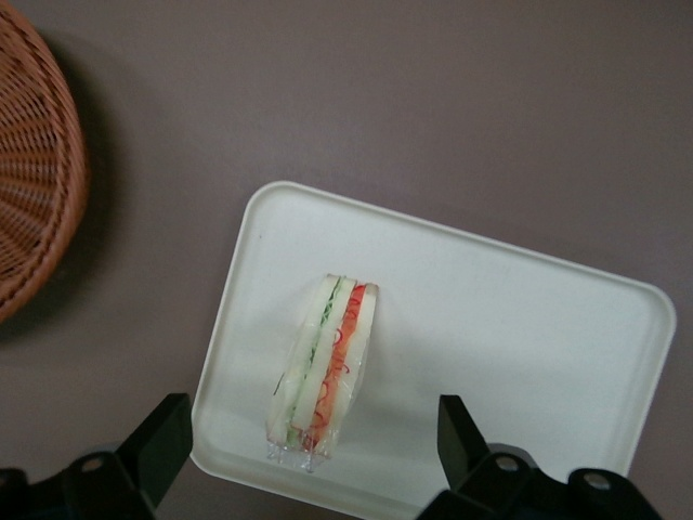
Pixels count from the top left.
Check: the basket @ (44, 176) lies to the left of the end effector?
yes
In gripper-forward terms, how far away is the basket @ (44, 176) from the tips? In inches, please. A rough figure will do.
8 inches from the fingertips.
Would you say the tray @ (549, 346) is less than 7 inches from the gripper's fingertips?
no
